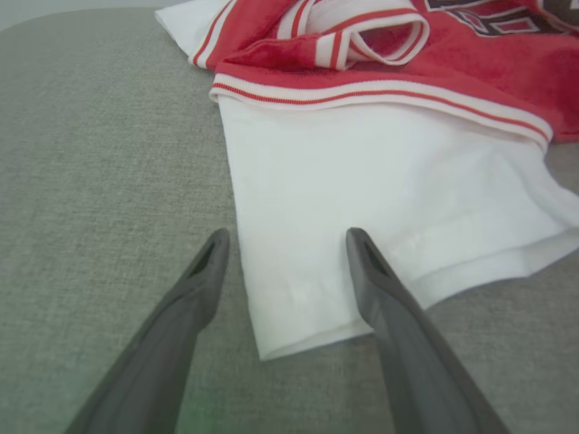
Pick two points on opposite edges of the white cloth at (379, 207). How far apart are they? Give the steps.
Real size ≈ 12.2 cm
Opposite edges: (237, 228), (555, 182)
Size in the image = √((555 - 237)² + (228 - 182)²) = 321 px
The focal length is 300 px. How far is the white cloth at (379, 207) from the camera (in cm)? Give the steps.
Depth = focal length × real size / size in the image = 300 × 12.2 / 321 = 11.4 cm
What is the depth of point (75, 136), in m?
0.14
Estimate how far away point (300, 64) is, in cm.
14.7
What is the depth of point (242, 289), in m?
0.10
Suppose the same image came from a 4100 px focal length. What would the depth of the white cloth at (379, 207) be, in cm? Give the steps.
Depth = focal length × real size / size in the image = 4100 × 12.2 / 321 = 155.8 cm
